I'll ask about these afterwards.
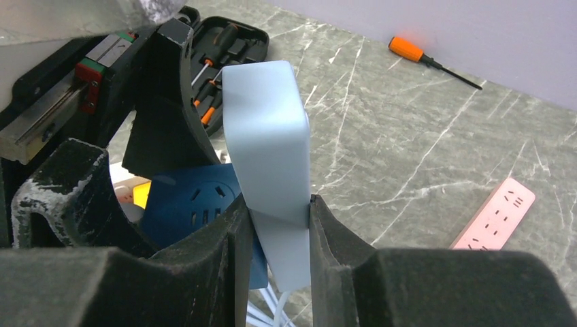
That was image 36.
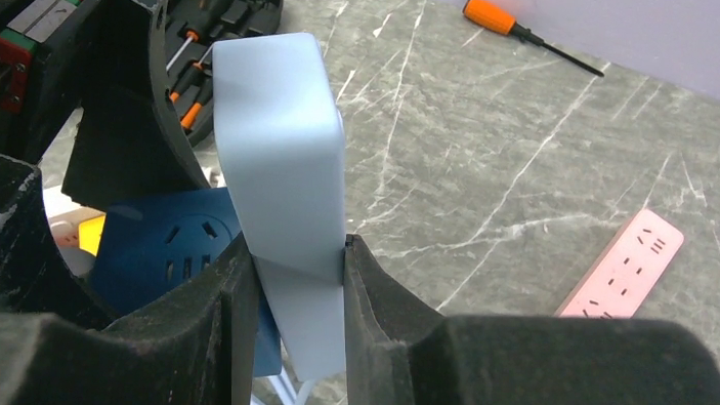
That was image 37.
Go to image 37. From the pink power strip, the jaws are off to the left as seen in the photo.
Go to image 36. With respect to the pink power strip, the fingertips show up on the left side of the frame.
